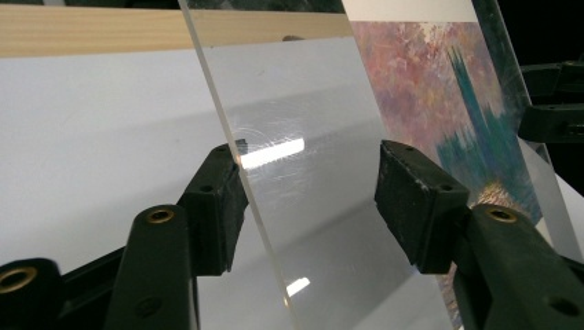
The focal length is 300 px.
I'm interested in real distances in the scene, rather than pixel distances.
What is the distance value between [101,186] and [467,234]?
0.21 m

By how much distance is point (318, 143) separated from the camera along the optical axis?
11.7 centimetres

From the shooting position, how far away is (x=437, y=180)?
0.263 feet

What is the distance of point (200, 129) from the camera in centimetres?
25.1

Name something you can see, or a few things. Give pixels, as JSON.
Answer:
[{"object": "sheet", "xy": [303, 171]}]

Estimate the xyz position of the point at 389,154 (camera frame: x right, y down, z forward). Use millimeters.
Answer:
(32, -4, 99)

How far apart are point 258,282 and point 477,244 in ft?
0.51

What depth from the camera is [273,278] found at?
0.659ft

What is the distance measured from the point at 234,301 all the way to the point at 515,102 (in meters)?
0.22

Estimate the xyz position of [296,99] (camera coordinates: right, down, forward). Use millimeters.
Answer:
(2, -26, 116)

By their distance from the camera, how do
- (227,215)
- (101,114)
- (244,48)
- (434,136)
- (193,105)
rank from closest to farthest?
1. (227,215)
2. (244,48)
3. (434,136)
4. (101,114)
5. (193,105)

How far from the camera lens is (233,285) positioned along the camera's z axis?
0.620 ft

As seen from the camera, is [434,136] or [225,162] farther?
[434,136]

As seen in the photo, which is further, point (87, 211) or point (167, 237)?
point (87, 211)

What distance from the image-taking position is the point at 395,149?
101mm

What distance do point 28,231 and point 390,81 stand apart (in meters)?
0.21

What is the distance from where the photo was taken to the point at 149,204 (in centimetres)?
20.0

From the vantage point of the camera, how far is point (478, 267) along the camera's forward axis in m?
0.07
